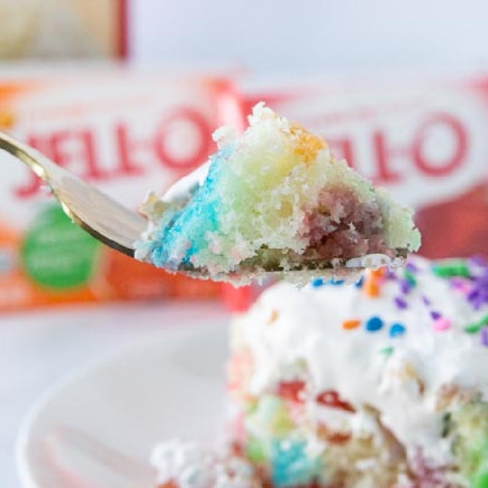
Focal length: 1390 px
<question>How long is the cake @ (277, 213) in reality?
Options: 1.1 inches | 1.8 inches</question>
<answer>1.8 inches</answer>
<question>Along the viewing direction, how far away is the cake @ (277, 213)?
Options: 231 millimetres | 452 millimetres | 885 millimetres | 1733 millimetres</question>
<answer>231 millimetres</answer>
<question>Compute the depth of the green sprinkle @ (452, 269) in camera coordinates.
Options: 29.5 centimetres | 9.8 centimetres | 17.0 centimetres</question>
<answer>29.5 centimetres</answer>
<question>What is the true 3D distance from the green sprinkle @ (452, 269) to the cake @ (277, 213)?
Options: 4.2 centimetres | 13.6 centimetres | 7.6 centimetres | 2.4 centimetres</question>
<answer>7.6 centimetres</answer>
